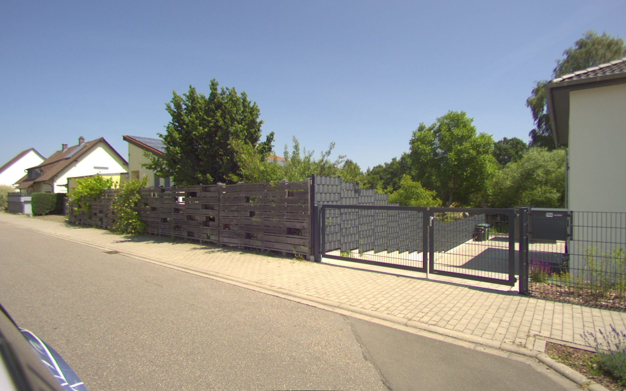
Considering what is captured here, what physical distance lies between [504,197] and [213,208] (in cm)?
3049

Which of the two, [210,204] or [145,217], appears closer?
[210,204]

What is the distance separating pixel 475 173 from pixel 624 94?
24913mm

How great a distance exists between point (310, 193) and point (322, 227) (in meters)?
0.84

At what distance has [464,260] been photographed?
1573 centimetres

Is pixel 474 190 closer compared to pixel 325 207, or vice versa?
pixel 325 207

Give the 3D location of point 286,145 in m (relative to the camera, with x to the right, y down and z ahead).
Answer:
(-0.65, -1.43, 9.72)

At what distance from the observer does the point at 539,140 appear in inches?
1468

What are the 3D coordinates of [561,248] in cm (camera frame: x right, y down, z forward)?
(1507, 313, 1936)

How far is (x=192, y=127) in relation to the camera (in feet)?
32.5

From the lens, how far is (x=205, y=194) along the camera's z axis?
33.7 ft

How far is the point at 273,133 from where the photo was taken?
1134 cm

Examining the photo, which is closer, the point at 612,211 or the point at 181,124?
the point at 612,211

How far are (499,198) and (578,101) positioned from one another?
26.4 meters

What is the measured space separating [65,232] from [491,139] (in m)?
33.6

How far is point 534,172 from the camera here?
92.7ft

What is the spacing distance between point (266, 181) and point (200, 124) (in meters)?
3.58

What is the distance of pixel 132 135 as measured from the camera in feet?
77.5

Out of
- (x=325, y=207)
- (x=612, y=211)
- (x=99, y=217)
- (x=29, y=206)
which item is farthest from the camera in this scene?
(x=29, y=206)

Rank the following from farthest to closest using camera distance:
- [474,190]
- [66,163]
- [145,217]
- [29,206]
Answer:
1. [66,163]
2. [474,190]
3. [29,206]
4. [145,217]

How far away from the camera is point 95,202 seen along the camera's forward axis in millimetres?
16515

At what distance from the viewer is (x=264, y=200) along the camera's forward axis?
28.1 feet

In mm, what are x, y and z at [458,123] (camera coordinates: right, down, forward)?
(15038, -6923, 32577)
